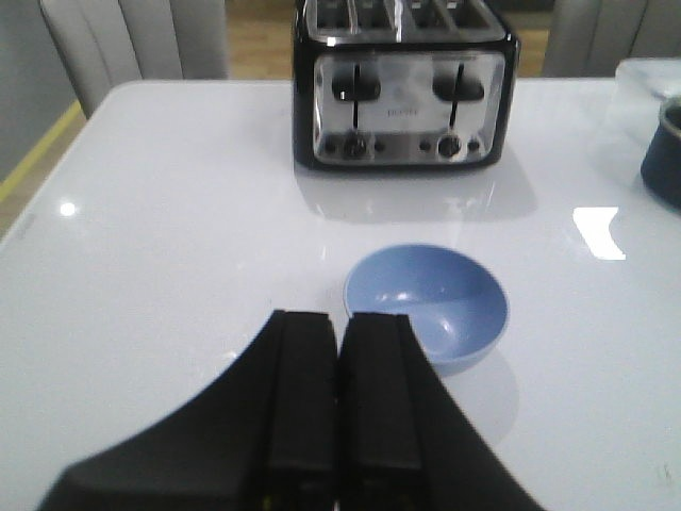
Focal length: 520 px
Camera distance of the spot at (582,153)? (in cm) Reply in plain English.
By my estimate, the spot at (582,153) is 70.4 centimetres from the camera.
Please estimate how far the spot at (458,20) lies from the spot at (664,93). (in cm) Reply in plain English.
A straight line from the spot at (458,20) to the spot at (664,93) would be 28.2 centimetres long.
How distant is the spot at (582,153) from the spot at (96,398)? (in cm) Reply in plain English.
The straight-line distance between the spot at (96,398) and the spot at (582,153) is 63.7 centimetres.
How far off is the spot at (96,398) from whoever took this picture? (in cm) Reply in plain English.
In camera coordinates, the spot at (96,398) has a depth of 41.6 centimetres.
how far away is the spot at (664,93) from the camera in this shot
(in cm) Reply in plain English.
The camera is separated from the spot at (664,93) by 66.9 centimetres.
